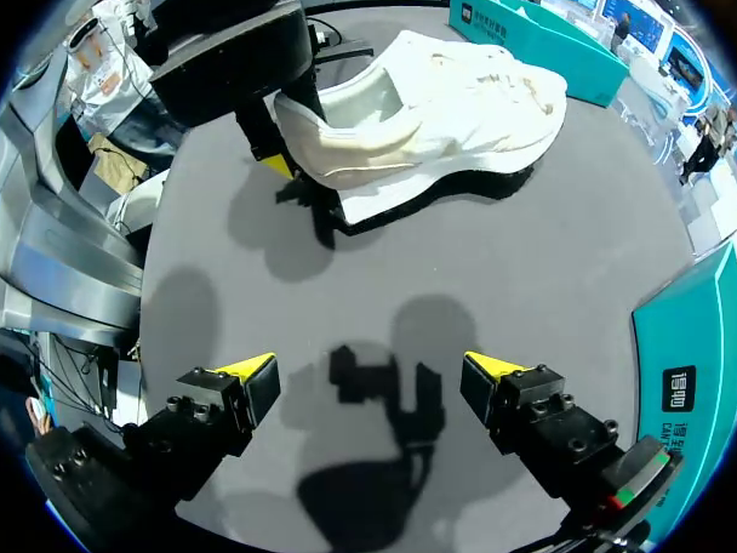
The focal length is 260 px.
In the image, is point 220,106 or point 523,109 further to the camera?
point 523,109

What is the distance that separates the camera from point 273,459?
0.183 m

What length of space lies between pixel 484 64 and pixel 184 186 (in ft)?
1.324

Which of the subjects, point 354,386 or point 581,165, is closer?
point 354,386

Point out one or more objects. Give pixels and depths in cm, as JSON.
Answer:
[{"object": "dark table", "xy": [523, 266], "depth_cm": 21.9}, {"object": "white fabric shoe", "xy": [438, 96], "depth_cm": 16.3}]

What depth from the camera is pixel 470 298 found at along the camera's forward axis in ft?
0.706

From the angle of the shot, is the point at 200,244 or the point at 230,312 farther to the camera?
the point at 200,244

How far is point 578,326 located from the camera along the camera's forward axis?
0.637 feet

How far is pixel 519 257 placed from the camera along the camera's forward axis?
222 millimetres

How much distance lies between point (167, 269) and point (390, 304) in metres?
0.273

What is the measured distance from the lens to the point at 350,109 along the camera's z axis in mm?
190

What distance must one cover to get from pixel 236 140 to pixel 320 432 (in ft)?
1.259

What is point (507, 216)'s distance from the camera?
0.772 feet

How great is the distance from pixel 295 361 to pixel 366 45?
570 mm

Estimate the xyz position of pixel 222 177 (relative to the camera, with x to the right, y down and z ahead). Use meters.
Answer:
(-0.194, -0.129, 0.282)

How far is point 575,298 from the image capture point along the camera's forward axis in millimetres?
203

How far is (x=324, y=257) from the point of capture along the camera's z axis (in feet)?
0.778

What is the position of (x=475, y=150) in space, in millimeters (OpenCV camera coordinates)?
(91, -105, 185)
